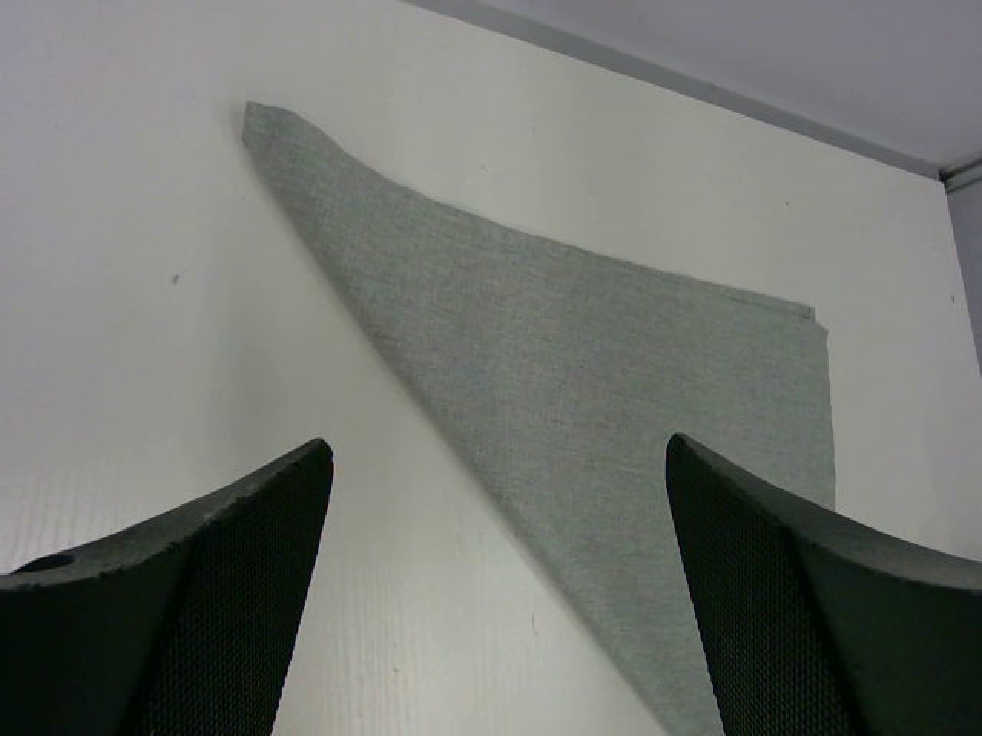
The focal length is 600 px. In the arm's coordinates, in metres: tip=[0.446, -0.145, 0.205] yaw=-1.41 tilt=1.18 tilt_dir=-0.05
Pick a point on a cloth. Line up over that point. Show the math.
Cloth: at (557, 361)
Going straight down, the gripper lands at: (330, 487)
Gap right in the image ≈ 0.139 m
Gap up in the image ≈ 0.085 m
Image right, in the arm's axes = (cos(yaw), sin(yaw)) = (cos(-1.41), sin(-1.41)) = (0.160, -0.987)
Image up, in the arm's axes = (-sin(yaw), cos(yaw)) = (0.987, 0.160)
Move = gap right × image right + gap up × image up = 0.139 × (0.160, -0.987) + 0.085 × (0.987, 0.160) = (0.106, -0.124) m
Goal = tip + move = (0.446, -0.145) + (0.106, -0.124) = (0.552, -0.269) m
Distance to move = √(0.106² + (-0.124)²) = 0.163 m
Lined up before moving (within 0.02 m)? 0.163 ≥ 0.02, so no
